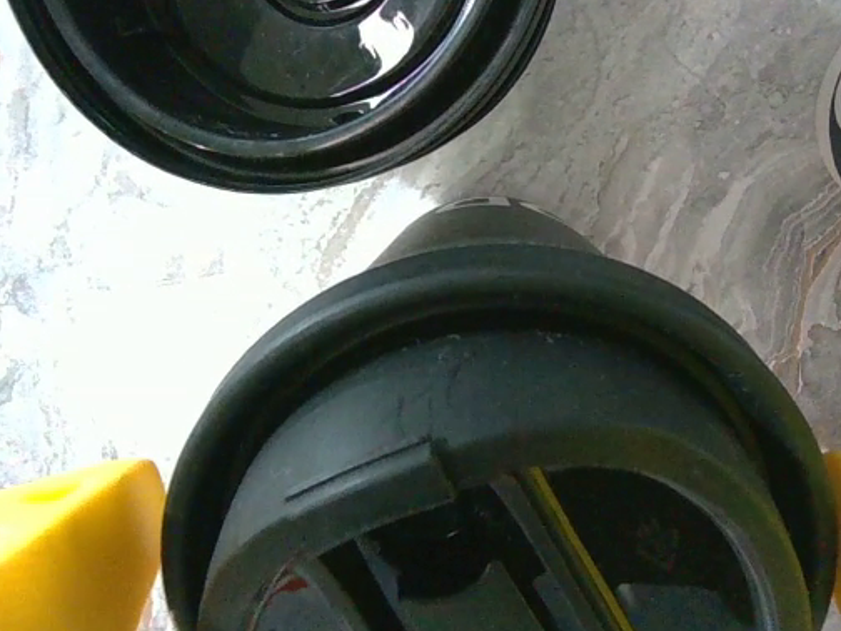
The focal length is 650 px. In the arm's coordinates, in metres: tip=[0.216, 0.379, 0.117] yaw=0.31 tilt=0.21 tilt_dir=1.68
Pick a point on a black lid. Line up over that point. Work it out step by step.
Black lid: at (271, 14)
Going straight down, the gripper lands at: (490, 487)
Gap right in the image ≈ -0.036 m
Gap up in the image ≈ 0.069 m
Image right, in the arm's axes = (cos(yaw), sin(yaw)) = (cos(0.31), sin(0.31)) = (0.952, 0.305)
Image up, in the arm's axes = (-sin(yaw), cos(yaw)) = (-0.305, 0.952)
Move = gap right · image right + gap up · image up = -0.036 · (0.952, 0.305) + 0.069 · (-0.305, 0.952) = (-0.055, 0.055) m
New position = tip + move = (0.216, 0.379) + (-0.055, 0.055) = (0.161, 0.434) m
Distance to move = √((-0.055)² + 0.055²) = 0.078 m
Lined up already (within 0.02 m)? 0.078 ≥ 0.02, so no
